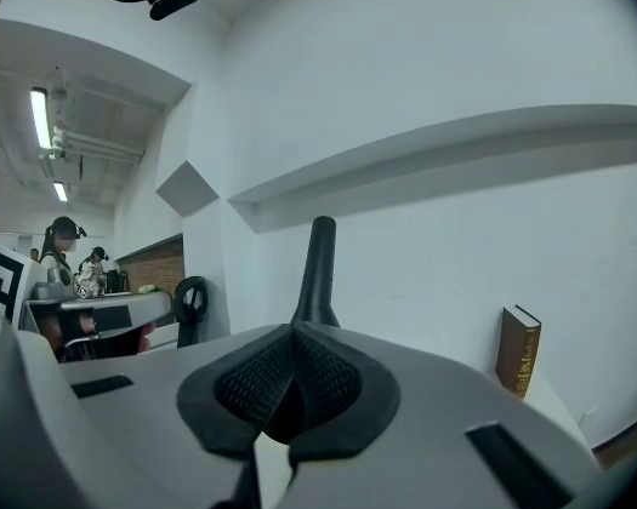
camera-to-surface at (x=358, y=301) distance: 627 millimeters
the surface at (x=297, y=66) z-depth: 489 millimeters
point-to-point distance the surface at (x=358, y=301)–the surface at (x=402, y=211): 328 millimeters
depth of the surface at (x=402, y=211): 549 millimeters
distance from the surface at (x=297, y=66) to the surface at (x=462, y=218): 795 millimeters
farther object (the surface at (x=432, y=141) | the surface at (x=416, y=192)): the surface at (x=416, y=192)
